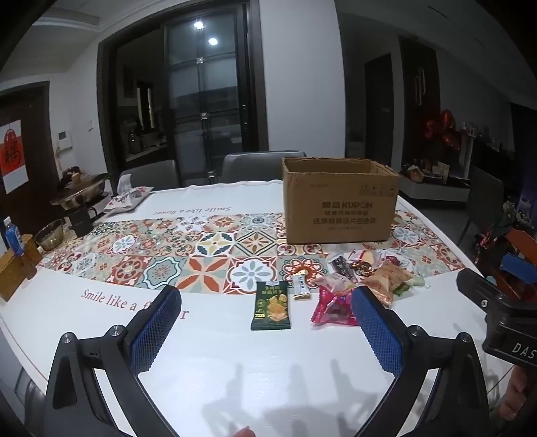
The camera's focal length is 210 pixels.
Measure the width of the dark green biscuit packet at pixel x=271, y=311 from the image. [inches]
1.8 inches.
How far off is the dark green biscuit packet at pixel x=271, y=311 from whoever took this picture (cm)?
27.0 centimeters.
